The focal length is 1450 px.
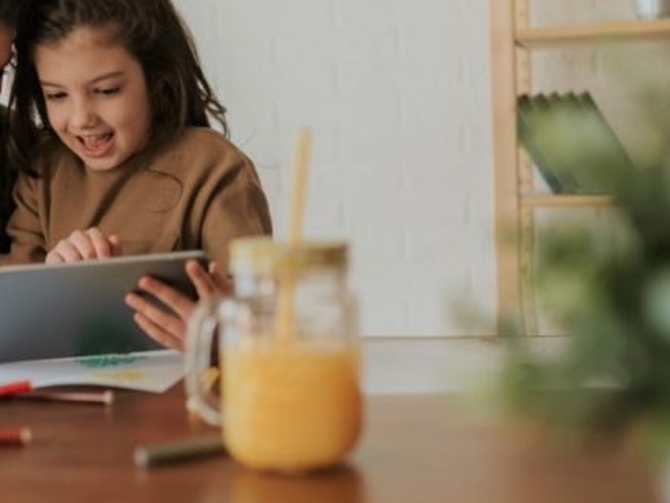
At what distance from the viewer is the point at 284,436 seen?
0.83m

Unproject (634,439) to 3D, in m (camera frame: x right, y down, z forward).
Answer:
(0.12, 0.07, 0.57)

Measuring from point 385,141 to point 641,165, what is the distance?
8.87 feet

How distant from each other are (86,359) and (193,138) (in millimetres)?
487

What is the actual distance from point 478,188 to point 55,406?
2.22 metres

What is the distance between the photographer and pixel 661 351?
0.54m

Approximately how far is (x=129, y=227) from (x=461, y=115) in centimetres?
159

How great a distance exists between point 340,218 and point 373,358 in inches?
76.7

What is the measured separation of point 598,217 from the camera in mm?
583

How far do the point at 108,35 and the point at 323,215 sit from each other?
167cm

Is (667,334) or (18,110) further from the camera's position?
(18,110)

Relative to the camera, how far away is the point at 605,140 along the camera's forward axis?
55 centimetres

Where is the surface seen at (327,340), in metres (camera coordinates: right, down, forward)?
(0.00, 0.05, 0.84)

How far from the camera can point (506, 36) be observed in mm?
2865

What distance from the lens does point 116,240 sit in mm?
1439

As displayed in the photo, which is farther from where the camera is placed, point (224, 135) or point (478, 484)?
point (224, 135)

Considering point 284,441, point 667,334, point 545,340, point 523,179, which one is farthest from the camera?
point 523,179

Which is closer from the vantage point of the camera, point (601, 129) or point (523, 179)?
point (601, 129)

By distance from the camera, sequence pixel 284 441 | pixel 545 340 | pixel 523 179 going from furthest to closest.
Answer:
pixel 523 179, pixel 545 340, pixel 284 441

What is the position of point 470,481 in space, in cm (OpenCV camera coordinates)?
(8, 13, 84)

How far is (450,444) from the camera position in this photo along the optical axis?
0.94 metres

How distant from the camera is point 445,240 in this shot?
10.8 ft

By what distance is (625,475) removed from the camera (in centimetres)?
84
